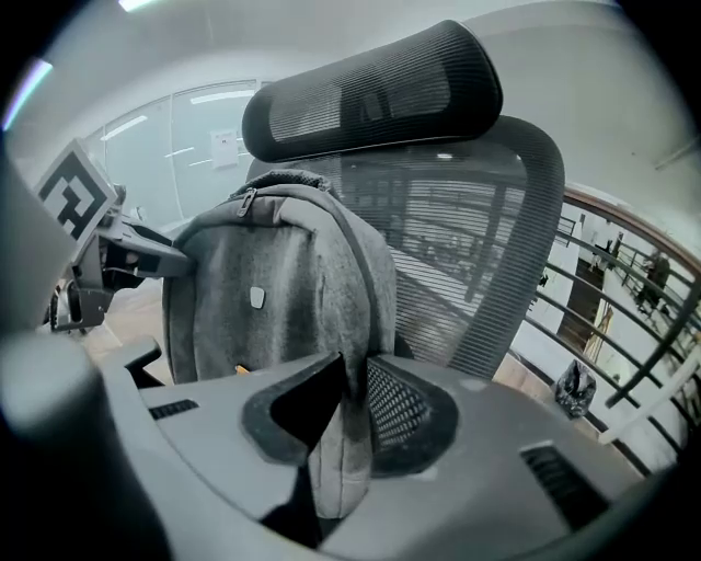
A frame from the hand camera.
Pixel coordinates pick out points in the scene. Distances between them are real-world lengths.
The distance from the point at (x=364, y=136) to the point at (x=391, y=125) is 4.0 cm.
The distance from the point at (x=209, y=194) to the point at (x=209, y=195) is 1.4 cm.
The distance from the point at (x=265, y=150) to the point at (x=338, y=129) is 14.3 cm.
Along the camera's viewing axis, the point at (x=391, y=125) is 15.1 cm out.
In camera coordinates, the point at (x=209, y=195) has a depth of 157.1 cm.
Of the point at (x=209, y=194) and the point at (x=338, y=129), the camera is farther from the point at (x=209, y=194).
The point at (x=364, y=136) is at a depth of 17.7 cm.
The z-distance from the camera to the point at (x=283, y=150) is 22.8 cm.
